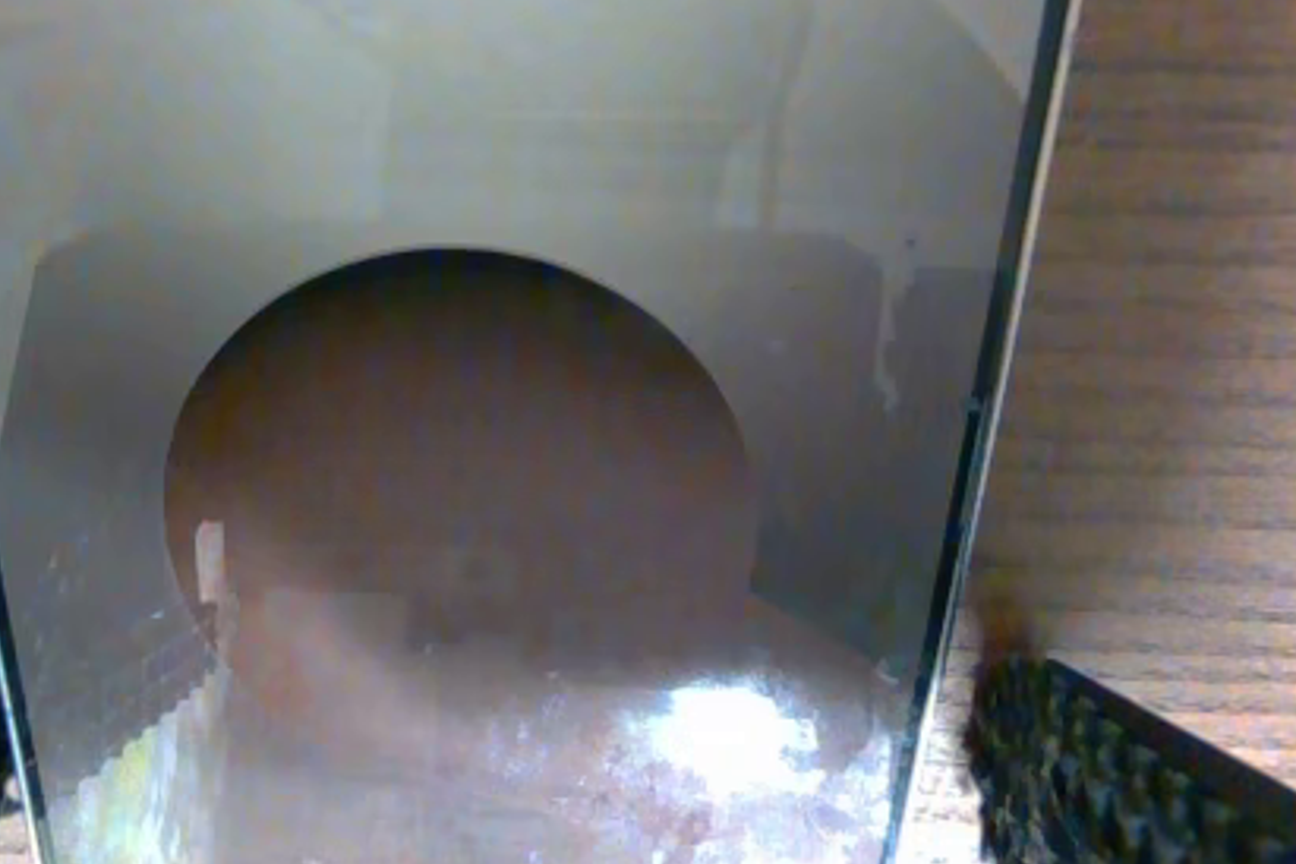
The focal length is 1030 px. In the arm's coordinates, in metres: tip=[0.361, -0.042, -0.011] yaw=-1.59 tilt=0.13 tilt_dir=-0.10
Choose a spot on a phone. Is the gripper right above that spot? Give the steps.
Phone: at (474, 118)
Going straight down, the gripper lands at: (490, 716)
Error right in the picture ≈ -0.001 m
Error up in the picture ≈ 0.056 m
Picture right, in the arm's axes = (cos(yaw), sin(yaw)) = (cos(-1.59), sin(-1.59)) = (-0.019, -1.000)
Picture up, in the arm's axes = (-sin(yaw), cos(yaw)) = (1.000, -0.019)
Move = error right × picture right + error up × picture up = -0.001 × (-0.019, -1.000) + 0.056 × (1.000, -0.019) = (0.056, 0.000) m
Goal = tip + move = (0.361, -0.042) + (0.056, 0.000) = (0.417, -0.042) m
Length of the move = √(0.056² + 0.000²) = 0.056 m
Lined up (within 0.02 m)? 0.056 ≥ 0.02, so no
